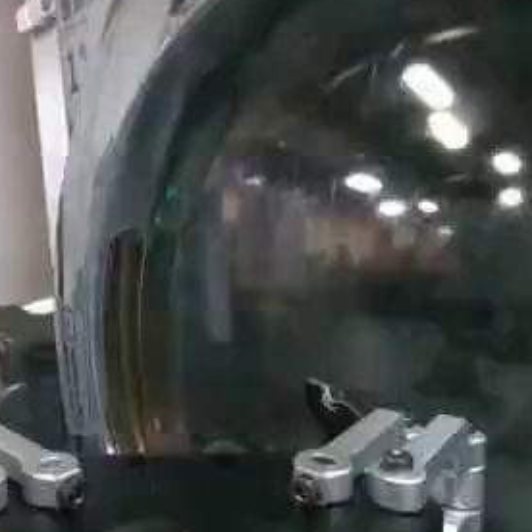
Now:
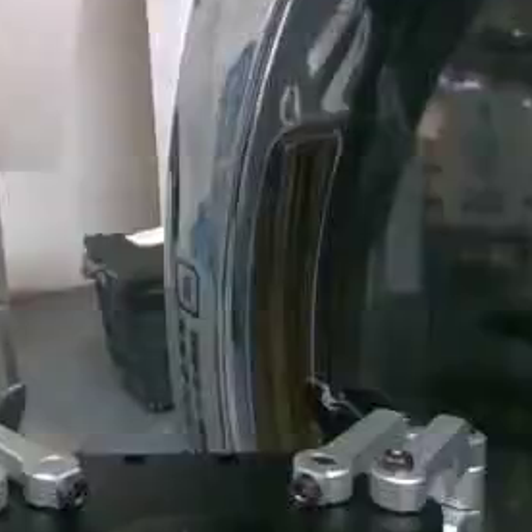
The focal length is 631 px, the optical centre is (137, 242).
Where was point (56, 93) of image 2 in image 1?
out of view
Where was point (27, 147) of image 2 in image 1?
out of view
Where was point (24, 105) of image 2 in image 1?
out of view
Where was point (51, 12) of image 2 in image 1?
out of view
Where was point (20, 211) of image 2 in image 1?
out of view
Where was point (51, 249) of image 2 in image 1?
out of view
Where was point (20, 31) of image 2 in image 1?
out of view
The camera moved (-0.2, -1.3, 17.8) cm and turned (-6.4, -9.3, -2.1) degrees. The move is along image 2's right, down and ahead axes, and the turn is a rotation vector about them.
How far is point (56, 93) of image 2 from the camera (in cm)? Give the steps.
Same point in image 1: out of view, so can't triangulate
Depth by eye ≈ 165.8 cm
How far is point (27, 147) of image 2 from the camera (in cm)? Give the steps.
Same point in image 1: out of view, so can't triangulate
Depth by eye ≈ 162.8 cm
